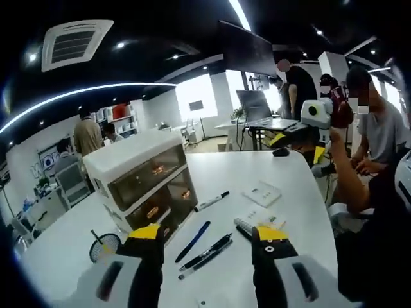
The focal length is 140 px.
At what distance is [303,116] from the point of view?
25.7 centimetres

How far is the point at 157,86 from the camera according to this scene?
15.093ft

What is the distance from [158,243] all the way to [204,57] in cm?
443.2

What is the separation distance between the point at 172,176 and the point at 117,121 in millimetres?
5329

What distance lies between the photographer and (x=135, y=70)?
272.8 centimetres

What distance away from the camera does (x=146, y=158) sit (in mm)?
242

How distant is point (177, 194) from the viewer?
0.33m

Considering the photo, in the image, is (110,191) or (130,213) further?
(130,213)

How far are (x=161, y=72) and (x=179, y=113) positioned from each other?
1.85m

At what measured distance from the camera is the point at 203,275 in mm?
194

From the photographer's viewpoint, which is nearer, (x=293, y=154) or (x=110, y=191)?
(x=110, y=191)

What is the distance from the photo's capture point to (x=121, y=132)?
14.228ft

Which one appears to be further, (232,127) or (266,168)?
(232,127)

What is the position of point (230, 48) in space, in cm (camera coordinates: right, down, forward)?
(12.3, -62.8, 54.1)

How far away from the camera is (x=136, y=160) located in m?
0.22

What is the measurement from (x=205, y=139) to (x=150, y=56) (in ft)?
11.47

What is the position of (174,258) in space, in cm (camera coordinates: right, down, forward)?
(-7.2, 20.9, 23.9)
